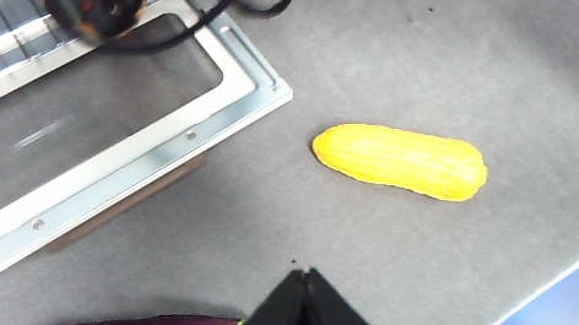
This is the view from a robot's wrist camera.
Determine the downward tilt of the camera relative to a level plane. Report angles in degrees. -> 66
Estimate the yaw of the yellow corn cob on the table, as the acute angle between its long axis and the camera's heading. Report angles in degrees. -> 77
